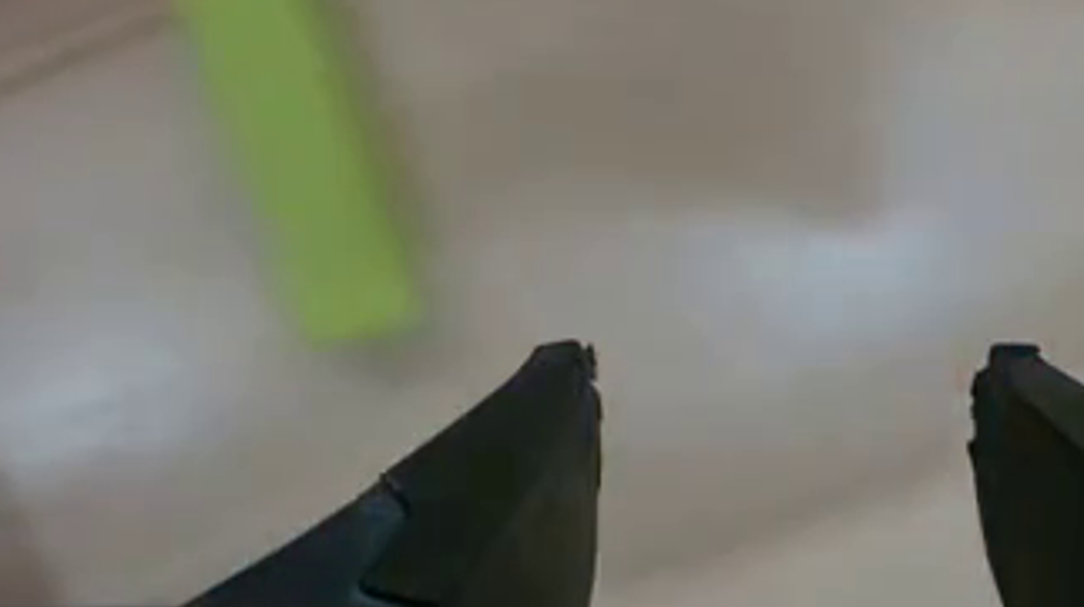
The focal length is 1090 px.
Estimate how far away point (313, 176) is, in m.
0.215
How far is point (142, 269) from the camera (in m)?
0.223
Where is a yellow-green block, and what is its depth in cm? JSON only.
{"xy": [297, 139], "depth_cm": 21.3}
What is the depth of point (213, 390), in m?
0.229
